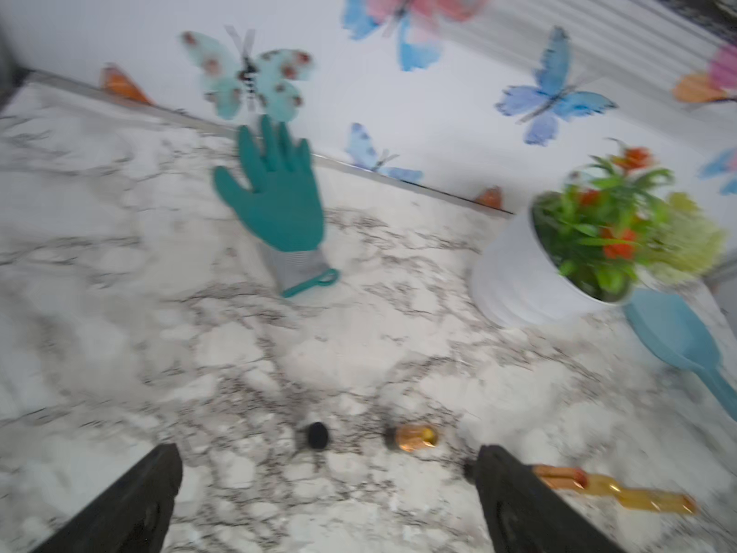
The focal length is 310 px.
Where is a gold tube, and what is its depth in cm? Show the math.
Position in the image: (415, 438)
Opposite edges: (394, 438), (438, 438)
Apparent span = 438 − 394 = 44 px
True span ≈ 3.7 cm
Distance from the camera = focal length × true span / apparent span = 310 × 3.7 / 44 = 26.1 cm
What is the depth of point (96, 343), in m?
0.256
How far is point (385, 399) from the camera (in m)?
0.305
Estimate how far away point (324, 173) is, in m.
0.415
